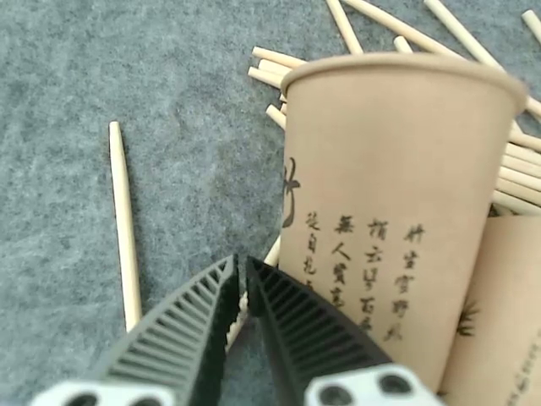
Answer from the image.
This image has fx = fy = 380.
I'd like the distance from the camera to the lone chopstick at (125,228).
around 16 centimeters
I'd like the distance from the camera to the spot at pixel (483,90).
around 10 centimeters
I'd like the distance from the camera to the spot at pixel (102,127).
around 17 centimeters
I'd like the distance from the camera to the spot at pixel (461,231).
around 11 centimeters
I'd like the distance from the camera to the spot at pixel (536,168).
around 16 centimeters
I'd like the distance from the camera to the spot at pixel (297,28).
around 18 centimeters
